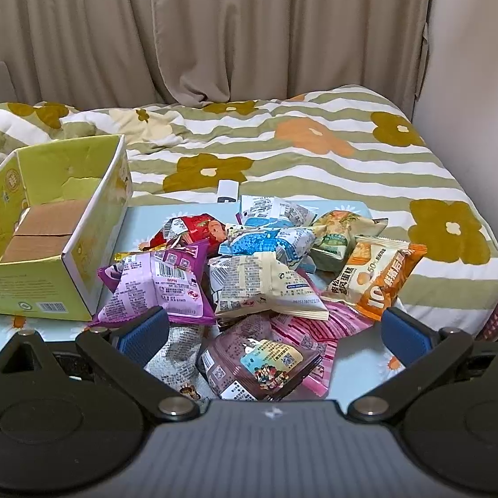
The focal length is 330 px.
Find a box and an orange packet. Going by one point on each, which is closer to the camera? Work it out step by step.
Box: at (35, 265), depth ≈ 31.0 cm
Orange packet: at (380, 264), depth ≈ 36.3 cm
Comparison: 31.0 < 36.3
Answer: box
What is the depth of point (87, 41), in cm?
122.1
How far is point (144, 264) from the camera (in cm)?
31.7
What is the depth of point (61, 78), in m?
1.316
